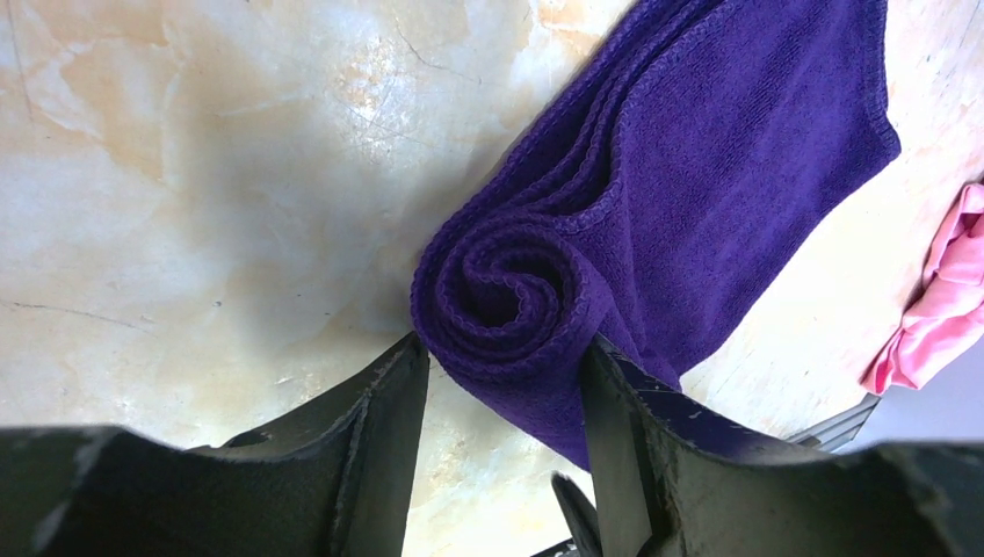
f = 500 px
Query: Is the separation between the dark purple towel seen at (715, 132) and the tool tip below 8 centimetres? Reply YES or NO.
Result: NO
